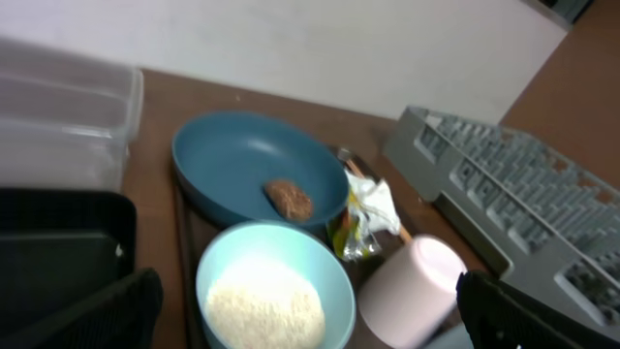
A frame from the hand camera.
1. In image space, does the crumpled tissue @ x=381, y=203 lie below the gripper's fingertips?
nope
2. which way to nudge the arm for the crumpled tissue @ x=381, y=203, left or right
right
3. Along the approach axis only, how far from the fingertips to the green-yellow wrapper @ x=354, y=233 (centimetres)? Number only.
18.2
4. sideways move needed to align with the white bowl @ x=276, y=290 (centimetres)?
3.0 to the left
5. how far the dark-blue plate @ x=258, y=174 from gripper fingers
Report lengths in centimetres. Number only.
31.1
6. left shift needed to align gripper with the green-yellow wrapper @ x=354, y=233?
nope
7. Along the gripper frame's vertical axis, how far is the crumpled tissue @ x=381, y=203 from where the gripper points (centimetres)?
14.2 down
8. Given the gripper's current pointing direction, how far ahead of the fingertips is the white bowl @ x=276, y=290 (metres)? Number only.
0.124
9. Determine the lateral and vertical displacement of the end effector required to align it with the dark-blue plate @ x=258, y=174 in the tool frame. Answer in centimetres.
6.8 to the left, 10.2 down
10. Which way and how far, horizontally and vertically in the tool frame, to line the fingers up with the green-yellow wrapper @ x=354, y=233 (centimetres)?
4.1 to the right, 11.5 down
